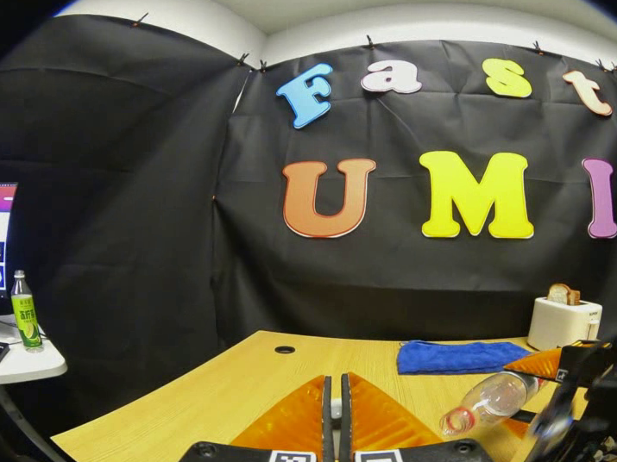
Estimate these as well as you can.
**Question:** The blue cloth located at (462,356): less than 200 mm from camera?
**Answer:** No

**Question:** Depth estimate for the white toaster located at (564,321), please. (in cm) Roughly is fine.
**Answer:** 39 cm

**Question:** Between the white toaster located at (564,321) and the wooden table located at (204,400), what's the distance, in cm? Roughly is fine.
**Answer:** 78 cm

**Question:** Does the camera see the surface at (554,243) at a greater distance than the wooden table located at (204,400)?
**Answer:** Yes

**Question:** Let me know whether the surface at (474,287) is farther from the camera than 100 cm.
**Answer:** No

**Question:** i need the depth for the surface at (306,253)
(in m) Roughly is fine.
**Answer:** 0.84 m

